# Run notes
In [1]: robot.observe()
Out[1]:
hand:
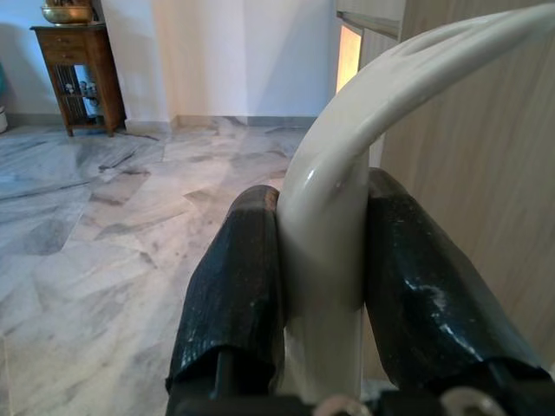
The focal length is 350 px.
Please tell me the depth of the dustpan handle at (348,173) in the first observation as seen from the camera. Approx. 2.7 inches
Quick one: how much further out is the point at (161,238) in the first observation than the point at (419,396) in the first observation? Approx. 52.6 inches
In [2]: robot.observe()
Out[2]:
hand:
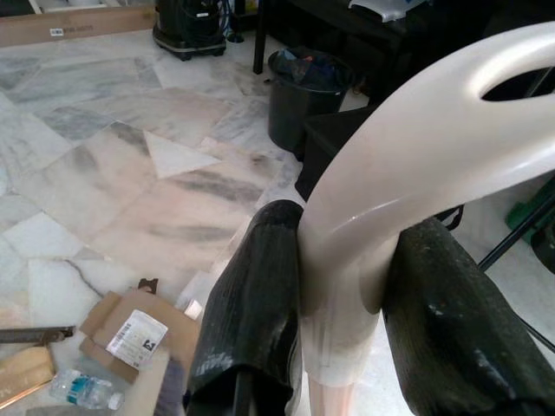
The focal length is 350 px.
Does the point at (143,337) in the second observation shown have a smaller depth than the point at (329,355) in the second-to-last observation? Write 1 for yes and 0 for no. 0
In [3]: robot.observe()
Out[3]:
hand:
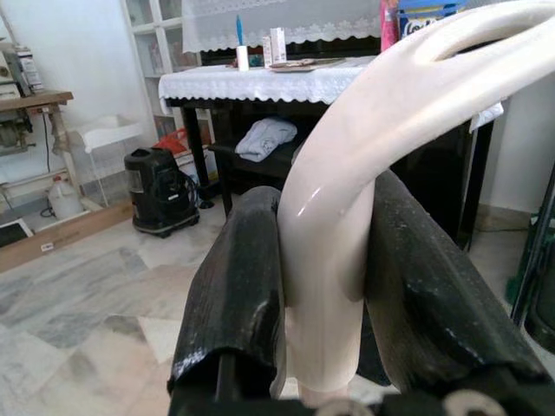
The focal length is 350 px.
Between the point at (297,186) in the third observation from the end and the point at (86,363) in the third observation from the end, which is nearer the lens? The point at (297,186) in the third observation from the end
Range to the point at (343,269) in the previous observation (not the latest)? Approx. 2.6 inches
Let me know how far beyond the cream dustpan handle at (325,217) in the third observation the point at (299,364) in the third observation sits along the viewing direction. Approx. 1.2 inches
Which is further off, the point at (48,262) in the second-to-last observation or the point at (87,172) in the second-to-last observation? The point at (87,172) in the second-to-last observation
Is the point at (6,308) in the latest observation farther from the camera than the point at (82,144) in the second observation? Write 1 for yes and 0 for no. 1
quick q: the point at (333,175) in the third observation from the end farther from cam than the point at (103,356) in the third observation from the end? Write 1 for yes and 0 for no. 0
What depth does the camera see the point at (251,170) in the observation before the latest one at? Approx. 45.5 inches
